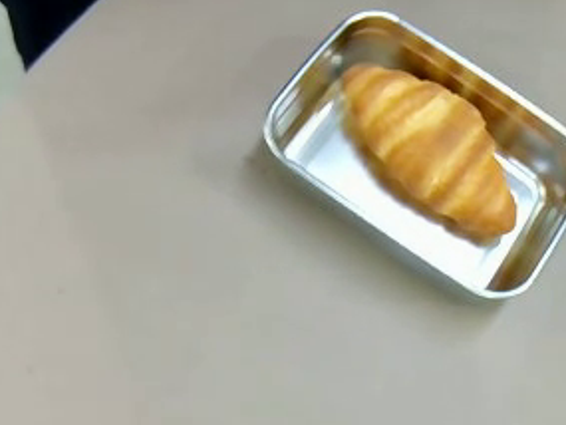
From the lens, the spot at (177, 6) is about 51.5 centimeters away.
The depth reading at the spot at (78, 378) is 42.4 centimeters.
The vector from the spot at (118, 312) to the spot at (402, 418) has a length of 18.7 centimeters.
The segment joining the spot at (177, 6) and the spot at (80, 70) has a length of 8.4 centimeters.
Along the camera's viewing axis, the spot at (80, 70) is 49.4 centimeters out.
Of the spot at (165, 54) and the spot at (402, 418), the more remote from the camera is the spot at (165, 54).
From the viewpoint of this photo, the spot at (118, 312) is 43.9 centimeters away.
